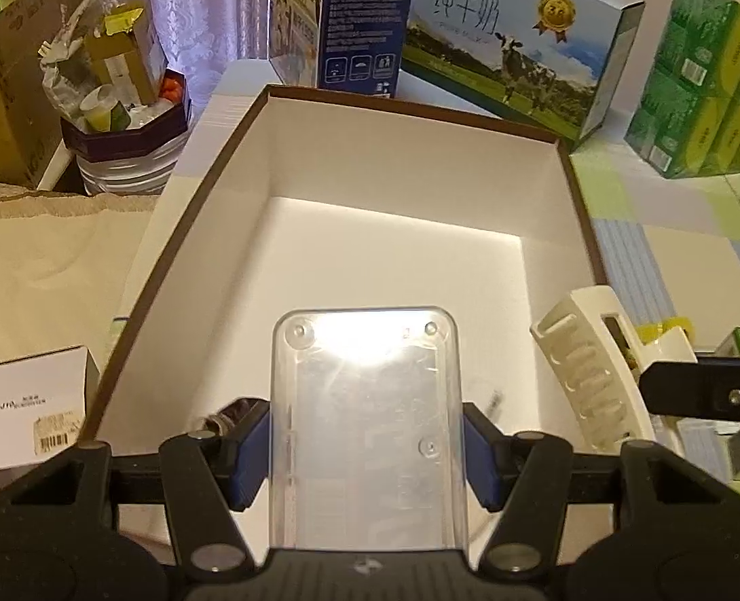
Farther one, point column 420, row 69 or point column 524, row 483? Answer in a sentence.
I think point column 420, row 69.
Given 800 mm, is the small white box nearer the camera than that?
yes
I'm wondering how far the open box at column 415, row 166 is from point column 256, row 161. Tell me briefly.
Roughly 131 mm.
